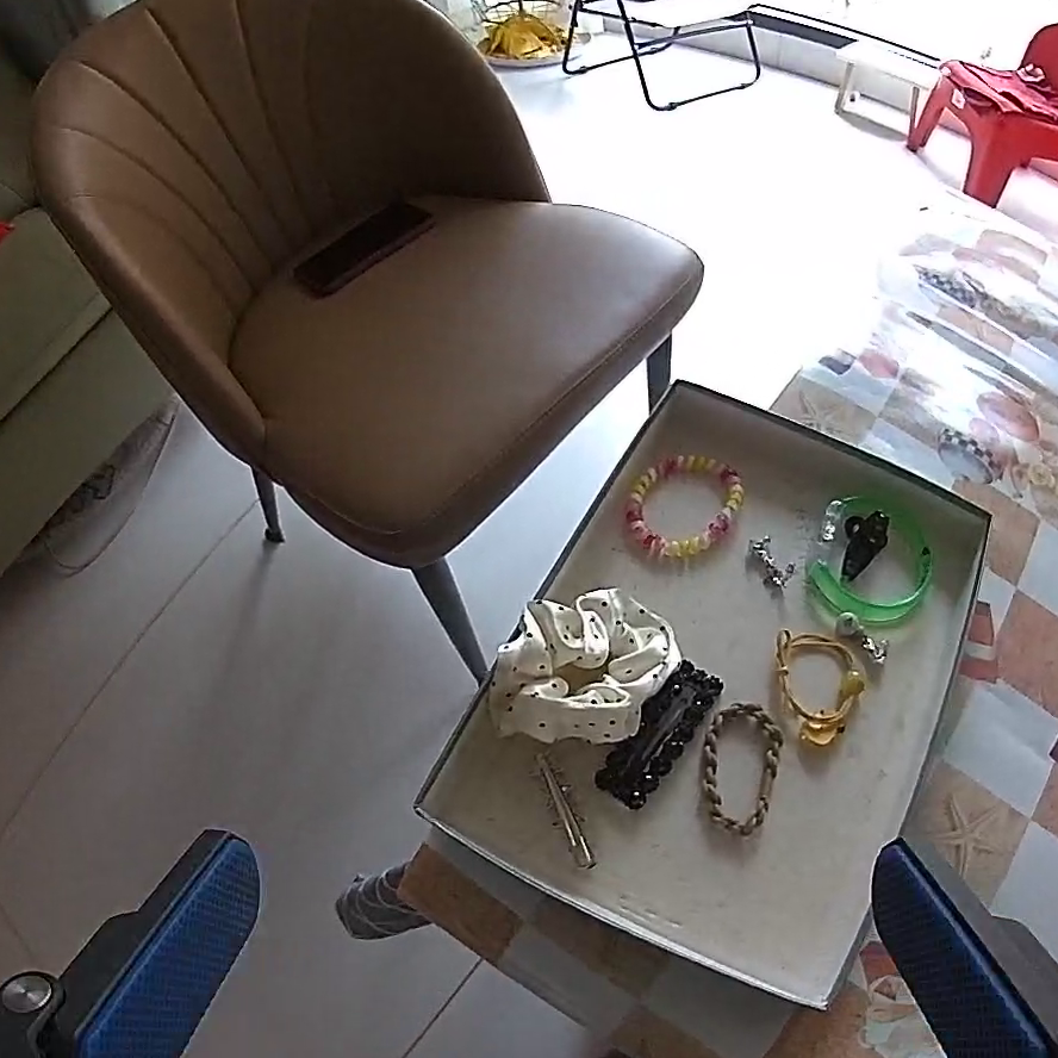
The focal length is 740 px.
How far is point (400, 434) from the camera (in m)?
0.616
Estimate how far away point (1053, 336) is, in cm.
47.3
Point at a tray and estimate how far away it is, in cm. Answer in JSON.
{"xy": [775, 912], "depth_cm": 32.2}
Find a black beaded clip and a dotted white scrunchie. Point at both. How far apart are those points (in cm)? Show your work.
Black beaded clip: at (674, 713), depth: about 36.0 cm
Dotted white scrunchie: at (615, 636), depth: about 36.4 cm
Offset across the image: about 4.8 cm
Depth offset = 36.4 - 36.0 = 0.4 cm
Straight-line distance = sqrt(offset across the image^2 + depth offset^2) = sqrt(4.8^2 + 0.4^2) = 4.8 cm
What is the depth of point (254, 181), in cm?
68.1
